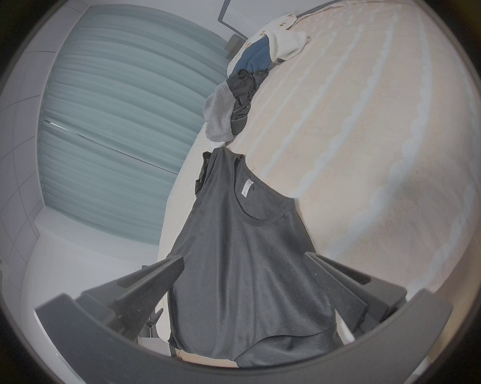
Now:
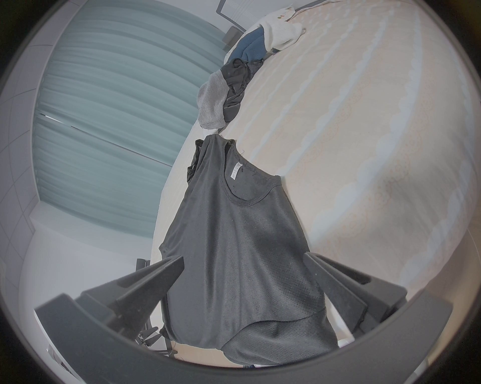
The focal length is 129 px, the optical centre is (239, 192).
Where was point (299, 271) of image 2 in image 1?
[313, 292]
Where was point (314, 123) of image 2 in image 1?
[327, 144]
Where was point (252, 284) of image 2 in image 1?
[267, 302]
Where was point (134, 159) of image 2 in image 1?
[140, 167]
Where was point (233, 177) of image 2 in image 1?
[244, 194]
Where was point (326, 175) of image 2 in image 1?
[340, 200]
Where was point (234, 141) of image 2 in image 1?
[243, 156]
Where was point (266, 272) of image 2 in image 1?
[281, 292]
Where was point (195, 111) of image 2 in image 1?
[199, 119]
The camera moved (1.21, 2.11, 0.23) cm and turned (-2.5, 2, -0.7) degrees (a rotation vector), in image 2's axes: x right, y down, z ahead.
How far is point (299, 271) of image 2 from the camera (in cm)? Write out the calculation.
Match in image 1: (313, 292)
Lens distortion: too large to triangulate
Depth by eye ≈ 9.8 cm
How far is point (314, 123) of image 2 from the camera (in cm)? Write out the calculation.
Match in image 1: (327, 144)
Lens distortion: too large to triangulate
Depth by eye ≈ 13.4 cm
